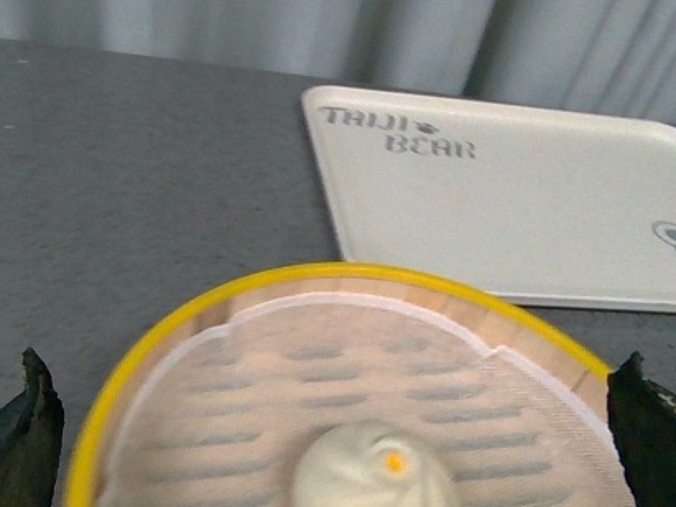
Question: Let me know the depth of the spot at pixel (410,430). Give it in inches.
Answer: 11.0 in.

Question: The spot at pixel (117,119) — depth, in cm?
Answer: 50.3 cm.

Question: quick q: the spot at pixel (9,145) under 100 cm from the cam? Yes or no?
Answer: Yes.

